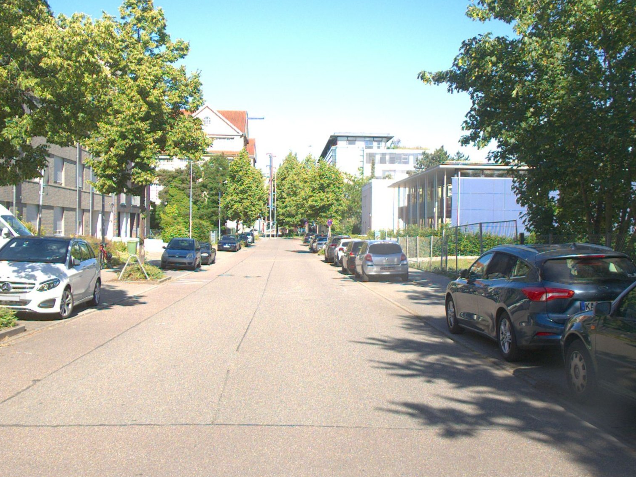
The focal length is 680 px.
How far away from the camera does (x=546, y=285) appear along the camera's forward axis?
329 inches

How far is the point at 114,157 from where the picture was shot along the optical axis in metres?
22.7

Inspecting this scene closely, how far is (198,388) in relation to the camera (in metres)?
7.11

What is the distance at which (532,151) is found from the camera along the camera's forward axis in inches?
663

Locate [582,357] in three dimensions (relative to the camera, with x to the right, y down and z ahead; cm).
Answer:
(259, 112, 673)

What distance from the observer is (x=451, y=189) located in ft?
182

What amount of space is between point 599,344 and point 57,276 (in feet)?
33.5

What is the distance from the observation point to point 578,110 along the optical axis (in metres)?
13.9

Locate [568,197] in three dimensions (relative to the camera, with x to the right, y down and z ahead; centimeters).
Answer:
(720, -112, 1973)

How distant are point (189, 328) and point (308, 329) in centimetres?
212

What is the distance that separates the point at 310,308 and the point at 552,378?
8317 millimetres

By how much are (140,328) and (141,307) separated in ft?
13.2

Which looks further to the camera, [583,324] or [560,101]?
[560,101]

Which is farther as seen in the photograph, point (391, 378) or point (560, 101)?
point (560, 101)

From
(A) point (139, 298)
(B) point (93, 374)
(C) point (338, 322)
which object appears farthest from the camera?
(A) point (139, 298)

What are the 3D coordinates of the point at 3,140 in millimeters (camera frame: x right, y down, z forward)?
(-4880, -1455, 10479)

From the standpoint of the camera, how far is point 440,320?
44.1ft

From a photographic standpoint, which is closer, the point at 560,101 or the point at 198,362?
the point at 198,362

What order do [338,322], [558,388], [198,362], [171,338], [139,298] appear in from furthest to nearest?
[139,298] → [338,322] → [171,338] → [198,362] → [558,388]

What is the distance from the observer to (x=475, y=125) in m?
18.2

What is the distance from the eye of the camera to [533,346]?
8.58 metres

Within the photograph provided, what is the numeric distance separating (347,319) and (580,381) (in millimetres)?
6944

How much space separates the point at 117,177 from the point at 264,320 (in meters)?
12.8
